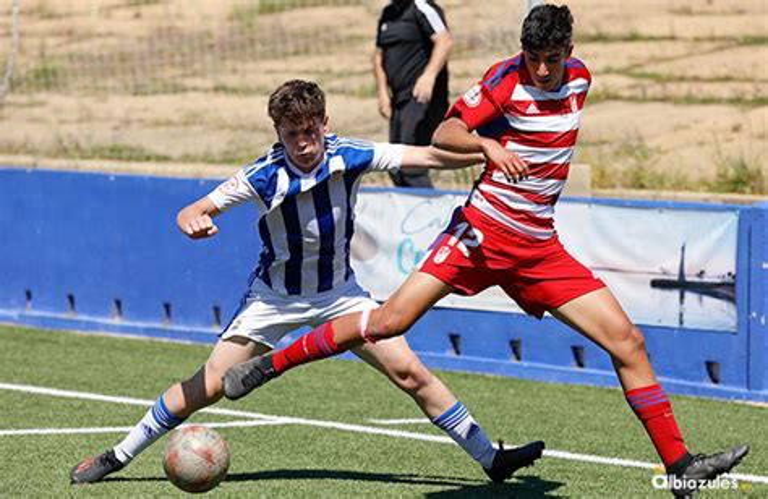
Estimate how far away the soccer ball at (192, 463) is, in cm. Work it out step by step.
Opposite edges: (196, 424), (196, 493)
Physical span ≈ 29.0 cm
Span in the image = 493 - 424 = 69 px
Focal length ≈ 3570 px
Depth = focal length * physical span / span in the image = 3570 * 29.0 / 69 = 1500.4 cm
